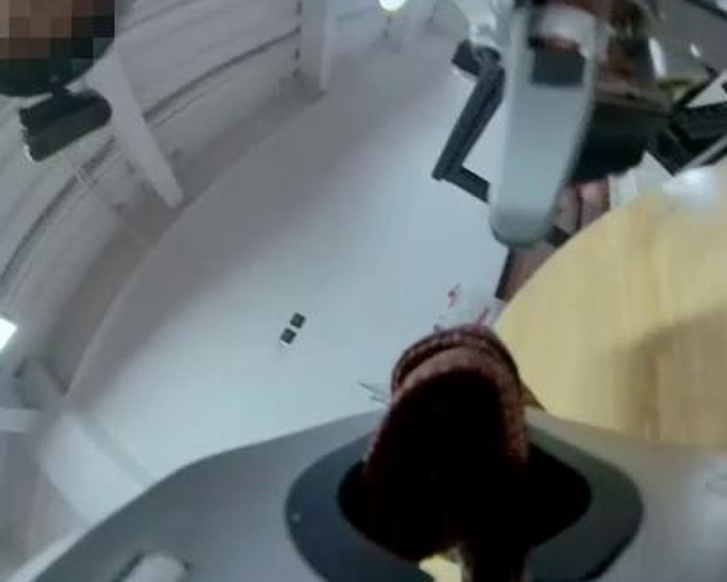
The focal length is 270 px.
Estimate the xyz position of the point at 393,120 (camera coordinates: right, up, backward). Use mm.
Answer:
(209, 1680, -2409)

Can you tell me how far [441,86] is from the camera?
8.916 ft

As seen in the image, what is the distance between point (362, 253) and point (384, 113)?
5.172 ft

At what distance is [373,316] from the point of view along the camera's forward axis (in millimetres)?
1824

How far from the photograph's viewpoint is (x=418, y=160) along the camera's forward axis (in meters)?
2.27

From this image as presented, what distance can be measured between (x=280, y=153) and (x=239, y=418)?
193.3 cm

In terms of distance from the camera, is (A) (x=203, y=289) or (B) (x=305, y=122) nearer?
(A) (x=203, y=289)

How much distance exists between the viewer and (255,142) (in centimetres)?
209.9

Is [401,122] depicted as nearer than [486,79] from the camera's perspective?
No

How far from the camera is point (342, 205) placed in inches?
80.90

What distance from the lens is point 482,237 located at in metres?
2.10

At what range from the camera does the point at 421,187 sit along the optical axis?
7.155 ft

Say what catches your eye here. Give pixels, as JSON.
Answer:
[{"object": "cloth", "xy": [453, 427]}]

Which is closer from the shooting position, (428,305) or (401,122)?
(428,305)

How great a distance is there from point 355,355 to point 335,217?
3.279 ft

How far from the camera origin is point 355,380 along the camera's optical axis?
5.572 feet

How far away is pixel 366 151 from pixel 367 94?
0.87 meters

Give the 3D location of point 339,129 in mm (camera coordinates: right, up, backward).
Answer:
(-284, 1439, -2283)
